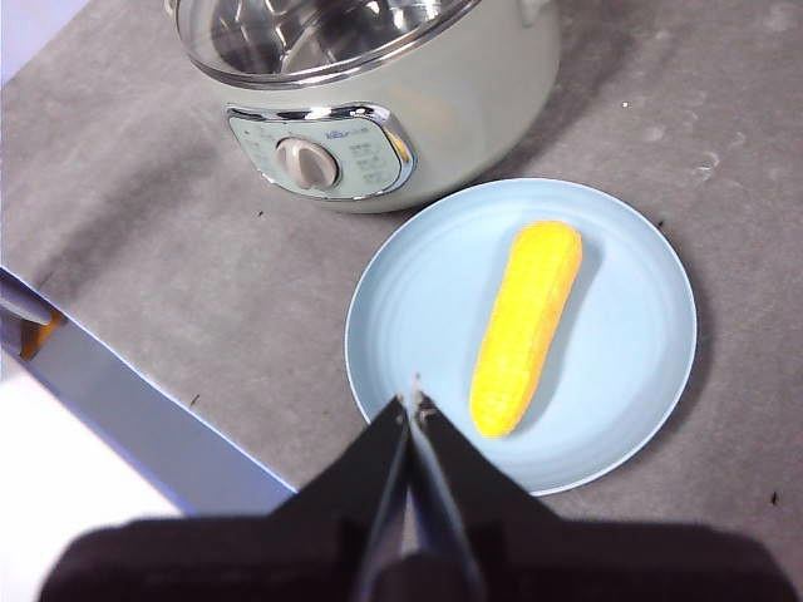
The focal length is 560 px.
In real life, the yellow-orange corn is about 12.9cm long.
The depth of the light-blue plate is 31.6cm.
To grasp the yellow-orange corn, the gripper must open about 3.6cm.
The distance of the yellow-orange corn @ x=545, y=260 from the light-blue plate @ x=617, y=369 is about 7.3cm.
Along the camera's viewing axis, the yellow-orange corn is 32.0cm out.
